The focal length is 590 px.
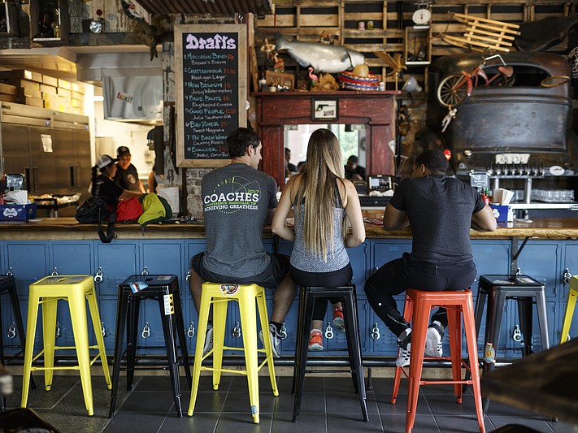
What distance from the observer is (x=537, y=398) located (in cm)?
141

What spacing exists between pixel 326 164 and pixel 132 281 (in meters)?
1.36

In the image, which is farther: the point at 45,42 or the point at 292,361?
the point at 45,42

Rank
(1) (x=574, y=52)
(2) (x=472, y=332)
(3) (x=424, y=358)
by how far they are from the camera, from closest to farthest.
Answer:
(2) (x=472, y=332)
(3) (x=424, y=358)
(1) (x=574, y=52)

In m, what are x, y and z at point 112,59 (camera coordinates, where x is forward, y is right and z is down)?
(7.08, -2.14, -1.90)

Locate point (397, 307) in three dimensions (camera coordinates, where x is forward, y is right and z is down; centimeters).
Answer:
(401, 74, 62)

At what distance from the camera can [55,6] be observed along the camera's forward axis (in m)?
5.71

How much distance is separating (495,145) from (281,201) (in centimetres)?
414

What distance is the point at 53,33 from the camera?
571 centimetres

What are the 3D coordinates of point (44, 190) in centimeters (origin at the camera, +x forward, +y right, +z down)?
(779, -327, -35)

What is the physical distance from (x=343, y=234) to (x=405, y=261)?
1.28 ft

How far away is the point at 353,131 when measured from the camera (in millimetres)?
6742

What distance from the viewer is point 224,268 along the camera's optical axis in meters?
3.40

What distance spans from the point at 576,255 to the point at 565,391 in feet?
9.14

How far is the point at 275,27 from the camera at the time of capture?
728cm

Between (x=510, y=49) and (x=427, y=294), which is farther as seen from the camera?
(x=510, y=49)

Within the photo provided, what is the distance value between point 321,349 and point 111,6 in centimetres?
405

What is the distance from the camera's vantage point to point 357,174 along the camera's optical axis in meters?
6.78

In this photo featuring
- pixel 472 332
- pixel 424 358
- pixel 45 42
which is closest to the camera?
pixel 472 332

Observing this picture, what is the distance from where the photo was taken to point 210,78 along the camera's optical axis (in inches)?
216

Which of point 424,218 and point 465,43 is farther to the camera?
point 465,43

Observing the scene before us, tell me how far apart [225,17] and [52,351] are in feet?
10.9

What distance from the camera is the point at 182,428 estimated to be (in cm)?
333
